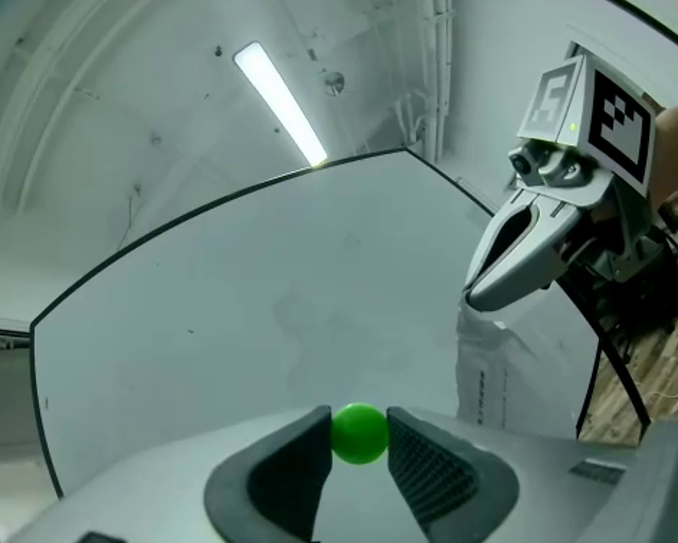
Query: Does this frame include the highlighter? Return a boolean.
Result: false
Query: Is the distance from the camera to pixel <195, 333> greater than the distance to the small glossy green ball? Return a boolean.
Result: true
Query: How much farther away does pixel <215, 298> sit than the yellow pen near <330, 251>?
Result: not found
